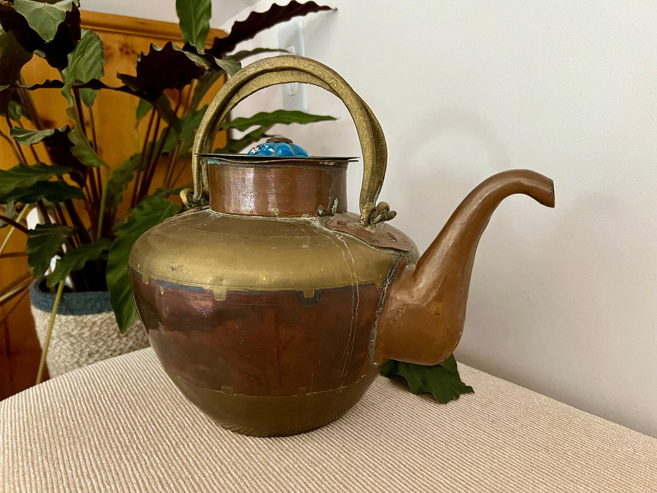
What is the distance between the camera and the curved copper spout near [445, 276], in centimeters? 38.7 cm
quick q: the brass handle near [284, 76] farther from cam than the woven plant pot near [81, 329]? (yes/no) No
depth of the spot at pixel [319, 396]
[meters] 0.392 m
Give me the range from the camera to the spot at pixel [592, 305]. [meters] 0.470 m
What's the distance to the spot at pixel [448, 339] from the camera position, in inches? 15.5 in
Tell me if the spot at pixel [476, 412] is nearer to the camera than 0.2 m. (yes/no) No
